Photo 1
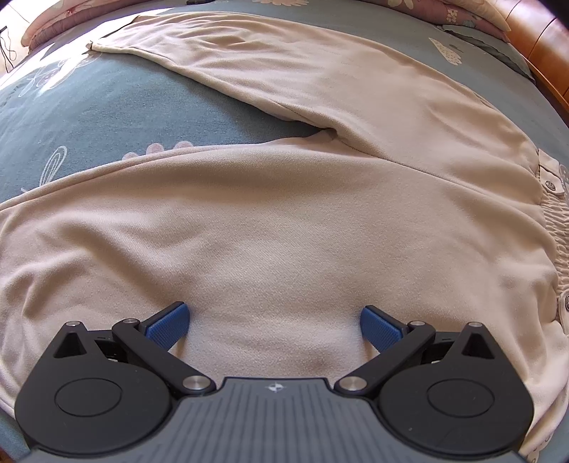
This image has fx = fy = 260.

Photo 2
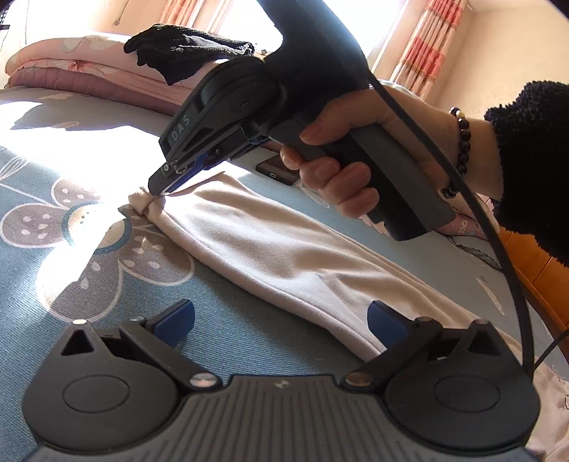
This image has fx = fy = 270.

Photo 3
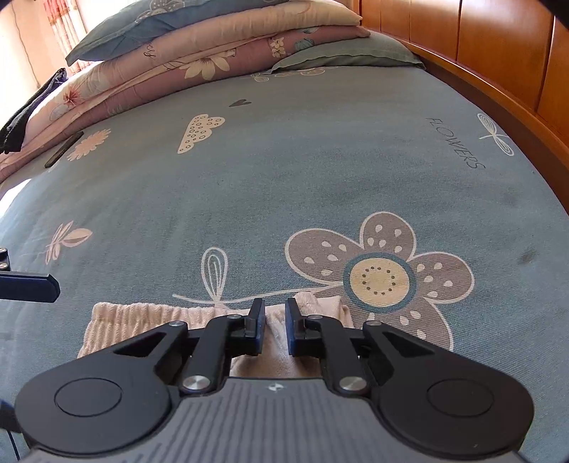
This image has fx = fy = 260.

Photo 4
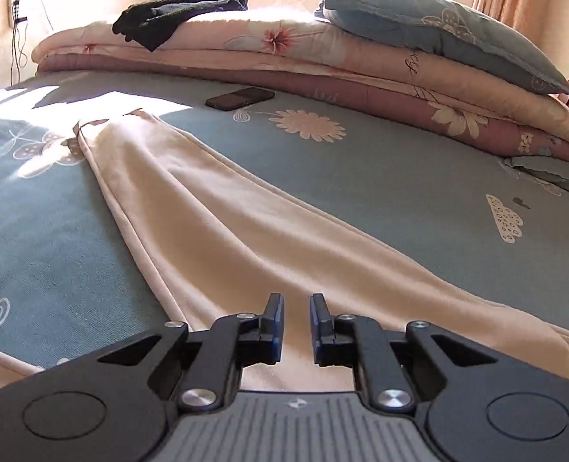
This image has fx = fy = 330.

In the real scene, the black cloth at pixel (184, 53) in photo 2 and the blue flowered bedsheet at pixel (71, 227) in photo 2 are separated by 46 cm, point to point.
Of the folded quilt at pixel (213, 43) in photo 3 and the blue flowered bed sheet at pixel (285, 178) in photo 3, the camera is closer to the blue flowered bed sheet.
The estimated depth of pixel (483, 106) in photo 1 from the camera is 23 cm.
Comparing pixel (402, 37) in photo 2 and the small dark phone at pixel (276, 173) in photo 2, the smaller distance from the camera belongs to the small dark phone at pixel (276, 173) in photo 2.
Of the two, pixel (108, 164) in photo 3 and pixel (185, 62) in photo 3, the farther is pixel (185, 62) in photo 3.
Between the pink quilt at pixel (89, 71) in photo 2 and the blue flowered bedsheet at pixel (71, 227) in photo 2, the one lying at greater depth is the pink quilt.
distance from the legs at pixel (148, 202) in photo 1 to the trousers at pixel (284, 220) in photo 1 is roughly 10 cm
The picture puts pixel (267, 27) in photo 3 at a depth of 51 cm.
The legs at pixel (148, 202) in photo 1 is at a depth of 17 cm.
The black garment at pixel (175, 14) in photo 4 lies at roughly 71 cm from the camera.
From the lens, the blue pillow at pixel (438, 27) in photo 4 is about 58 cm away.
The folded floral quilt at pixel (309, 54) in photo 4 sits 71 cm from the camera.
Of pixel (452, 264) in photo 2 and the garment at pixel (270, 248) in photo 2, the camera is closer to the garment at pixel (270, 248) in photo 2.
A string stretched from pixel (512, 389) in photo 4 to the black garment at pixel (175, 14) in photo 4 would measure 96 cm.
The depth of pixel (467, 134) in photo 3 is 29 cm.
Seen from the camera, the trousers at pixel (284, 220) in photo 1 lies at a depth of 17 cm.
